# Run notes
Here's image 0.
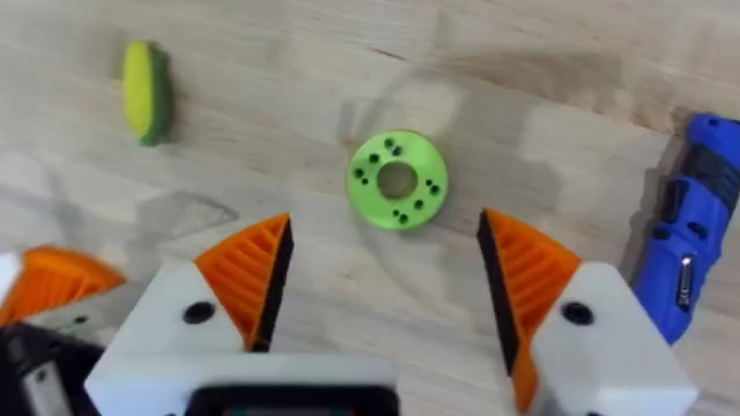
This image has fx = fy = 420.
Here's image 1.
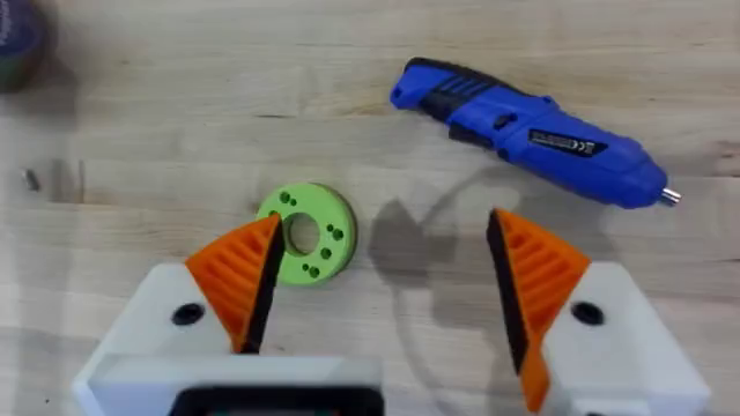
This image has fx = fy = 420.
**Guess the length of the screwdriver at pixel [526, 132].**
22.2 cm

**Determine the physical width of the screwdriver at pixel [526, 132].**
5.0 cm

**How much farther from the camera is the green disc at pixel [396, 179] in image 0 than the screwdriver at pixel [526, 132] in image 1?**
10.1 cm

